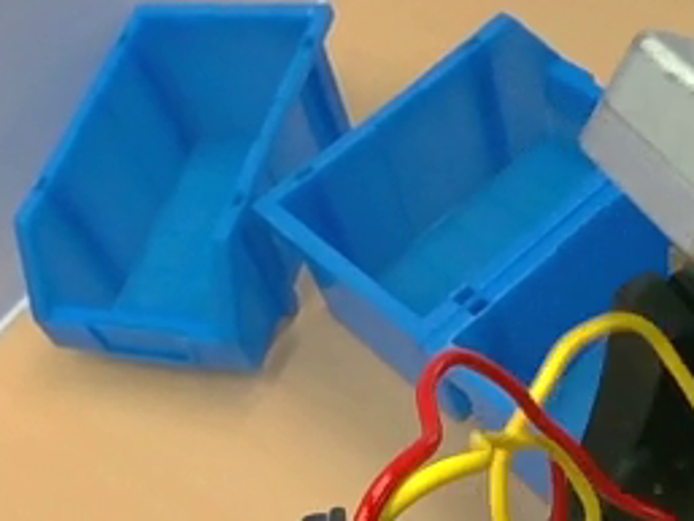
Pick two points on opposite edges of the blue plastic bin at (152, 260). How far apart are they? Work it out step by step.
True size ≈ 25.0 cm
Edge pixels: (129, 358), (228, 7)
Size in the image = sqrt((228 - 129)^2 + (358 - 7)^2) = 365 px
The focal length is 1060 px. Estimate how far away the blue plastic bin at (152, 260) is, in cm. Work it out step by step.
Depth = focal length * true size / size in the image = 1060 * 25.0 / 365 = 72.6 cm
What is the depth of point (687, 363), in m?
0.226
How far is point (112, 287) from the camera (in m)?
0.740
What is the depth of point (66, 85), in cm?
72.9
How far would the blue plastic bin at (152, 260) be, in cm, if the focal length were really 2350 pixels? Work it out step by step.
Depth = focal length * true size / size in the image = 2350 * 25.0 / 365 = 161.0 cm
